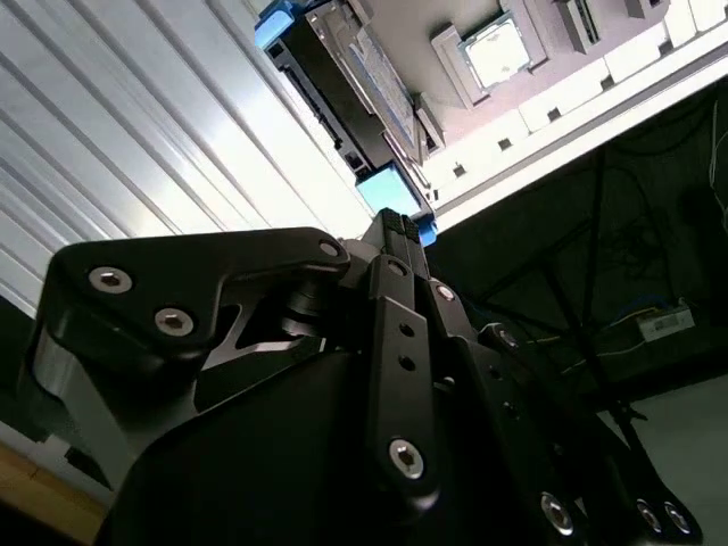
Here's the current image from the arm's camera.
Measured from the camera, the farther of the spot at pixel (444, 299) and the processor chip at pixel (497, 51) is the processor chip at pixel (497, 51).
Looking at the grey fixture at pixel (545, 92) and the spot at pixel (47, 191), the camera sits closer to the grey fixture at pixel (545, 92).
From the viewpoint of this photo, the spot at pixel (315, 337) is eleven centimetres away.
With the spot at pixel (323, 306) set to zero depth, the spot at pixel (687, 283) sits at one hundred twenty-three centimetres.
